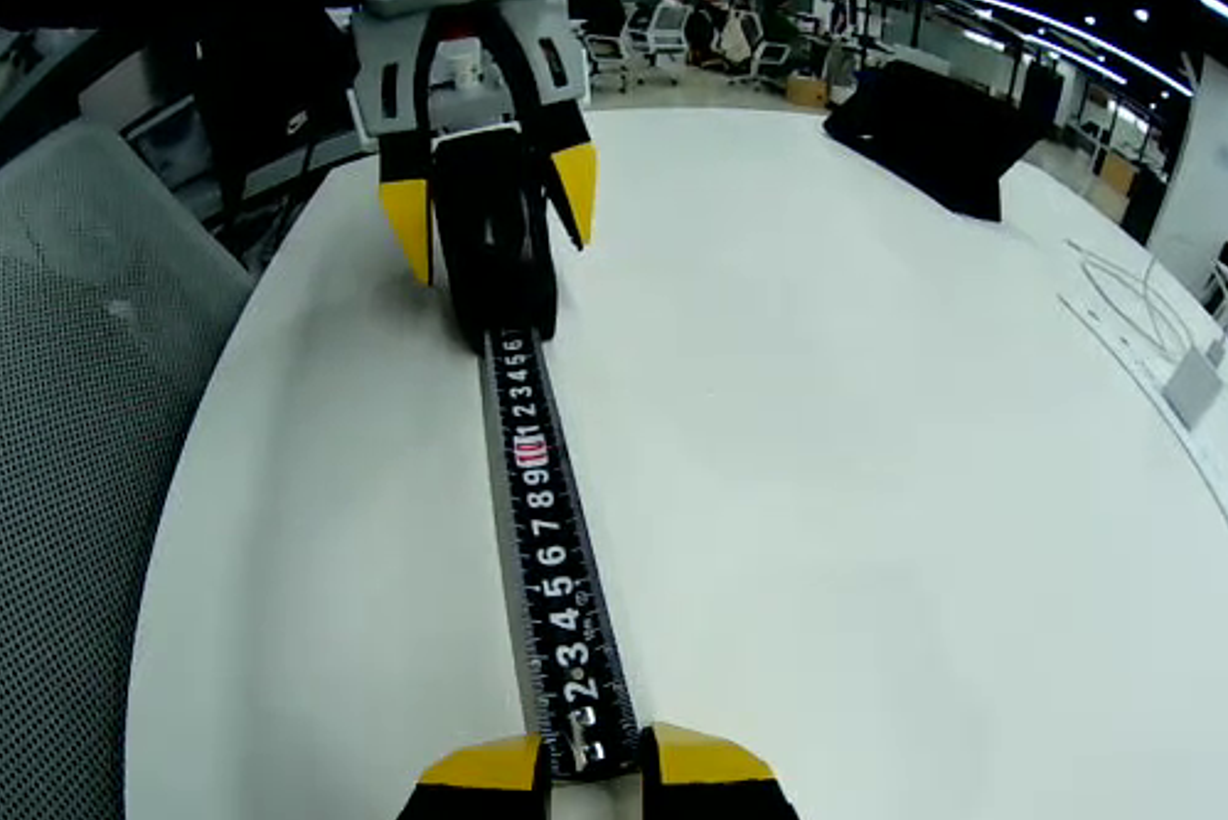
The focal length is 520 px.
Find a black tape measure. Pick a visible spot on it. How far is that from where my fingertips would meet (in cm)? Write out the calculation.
Where the fingertips would meet: at (597, 727), depth ≈ 12.5 cm
Black tape measure: at (569, 658), depth ≈ 12.9 cm
Ahead = object depth − fingertip depth = 12.9 − 12.5 = 0.4 cm
Right of the fingertips ≈ -0.7 cm
Down from the fingertips ≈ -1.8 cm
Total distance = √(ahead² + right² + down²) = √(0.4² + (-0.7)² + (-1.8)²) = 2.0 cm
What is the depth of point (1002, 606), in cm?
13.5
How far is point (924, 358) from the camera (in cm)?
21.0
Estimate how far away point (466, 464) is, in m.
0.18
